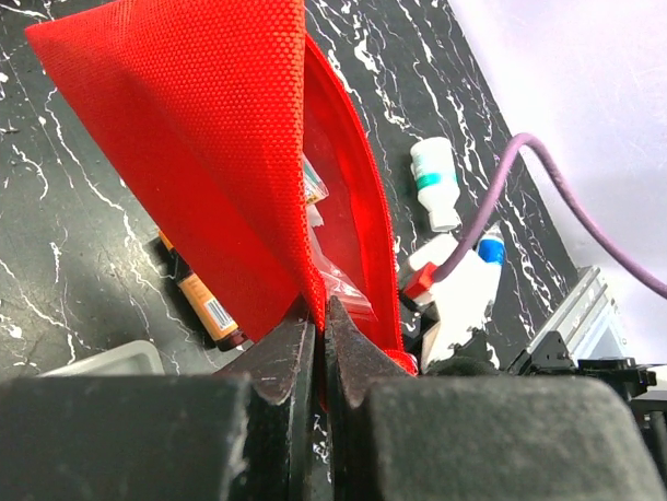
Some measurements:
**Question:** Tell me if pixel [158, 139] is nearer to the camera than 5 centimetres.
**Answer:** nope

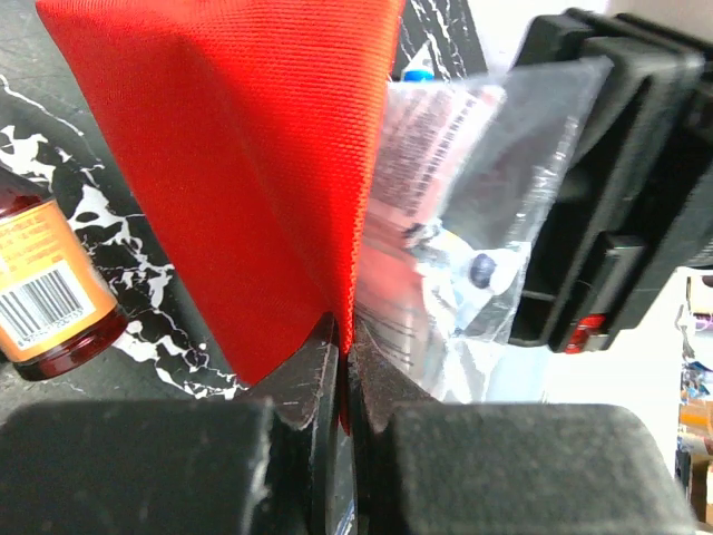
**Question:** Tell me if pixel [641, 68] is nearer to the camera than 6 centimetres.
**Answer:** nope

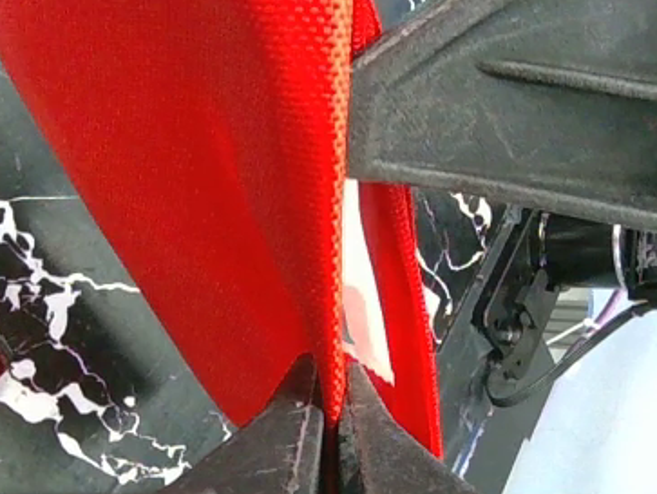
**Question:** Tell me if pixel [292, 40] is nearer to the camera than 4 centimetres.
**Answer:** nope

